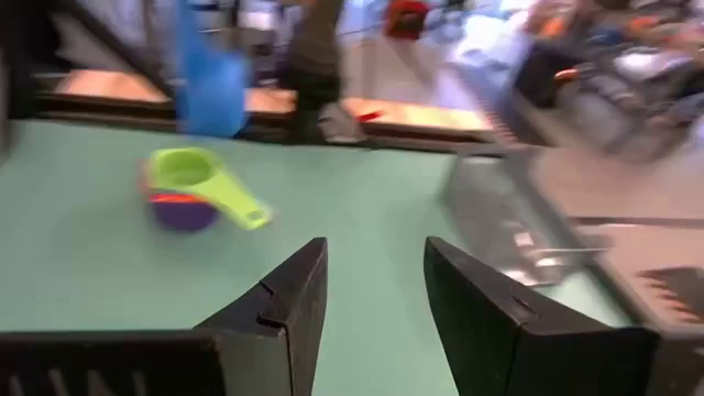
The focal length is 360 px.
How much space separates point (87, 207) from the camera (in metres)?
0.375

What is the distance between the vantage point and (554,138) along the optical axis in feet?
8.719

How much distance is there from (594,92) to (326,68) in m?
3.298

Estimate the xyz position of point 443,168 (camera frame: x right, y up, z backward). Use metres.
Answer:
(0.155, 0.043, -0.587)

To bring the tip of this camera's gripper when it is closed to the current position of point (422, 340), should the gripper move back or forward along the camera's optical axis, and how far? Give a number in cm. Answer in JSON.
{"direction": "forward", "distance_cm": 24.2}

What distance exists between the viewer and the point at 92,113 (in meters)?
0.471

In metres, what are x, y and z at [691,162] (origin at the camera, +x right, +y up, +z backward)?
(2.782, 0.263, -2.878)

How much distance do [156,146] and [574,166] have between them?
8.607ft

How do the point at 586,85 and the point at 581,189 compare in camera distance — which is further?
the point at 586,85

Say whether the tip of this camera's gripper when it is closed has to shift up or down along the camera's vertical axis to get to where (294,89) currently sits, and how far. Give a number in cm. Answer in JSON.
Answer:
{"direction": "up", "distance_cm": 16.5}

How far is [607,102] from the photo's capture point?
2813 mm

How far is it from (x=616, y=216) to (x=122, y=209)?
2445mm

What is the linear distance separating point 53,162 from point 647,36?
346.5 centimetres

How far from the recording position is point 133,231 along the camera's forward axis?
1.202 ft

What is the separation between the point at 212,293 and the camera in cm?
33.8

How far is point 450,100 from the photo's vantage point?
2.732 metres

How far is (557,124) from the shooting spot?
2.872 meters

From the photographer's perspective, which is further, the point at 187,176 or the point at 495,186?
the point at 495,186

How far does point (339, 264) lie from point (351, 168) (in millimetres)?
177

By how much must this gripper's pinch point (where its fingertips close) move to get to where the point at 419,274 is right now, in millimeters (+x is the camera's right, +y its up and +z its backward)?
(70, -74, -304)

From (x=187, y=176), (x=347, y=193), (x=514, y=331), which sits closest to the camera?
(x=514, y=331)

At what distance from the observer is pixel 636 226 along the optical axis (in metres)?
2.028

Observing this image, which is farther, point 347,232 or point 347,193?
point 347,193

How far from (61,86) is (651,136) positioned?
358.8 centimetres

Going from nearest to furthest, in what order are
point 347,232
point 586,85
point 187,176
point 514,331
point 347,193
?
point 514,331 < point 187,176 < point 347,232 < point 347,193 < point 586,85

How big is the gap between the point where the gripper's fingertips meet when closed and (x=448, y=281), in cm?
2.4

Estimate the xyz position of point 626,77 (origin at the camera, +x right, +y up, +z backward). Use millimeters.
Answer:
(1971, 833, -2514)
